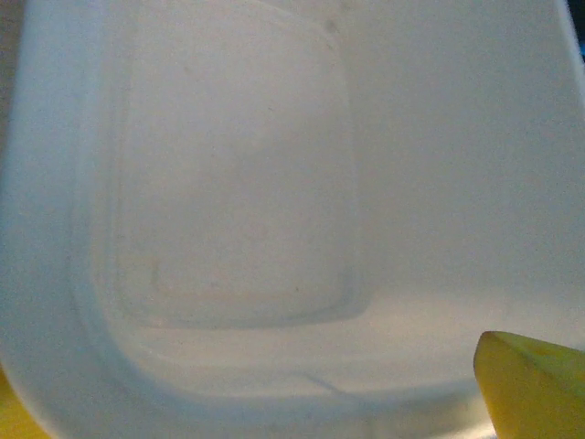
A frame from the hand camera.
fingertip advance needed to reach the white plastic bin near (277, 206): 19.0cm.
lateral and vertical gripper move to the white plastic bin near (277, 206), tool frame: 1.7cm to the left / 4.7cm down.
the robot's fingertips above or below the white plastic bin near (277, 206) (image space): Below.
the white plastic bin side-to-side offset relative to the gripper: 1.7cm to the left.
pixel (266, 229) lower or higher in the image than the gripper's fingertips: Higher.
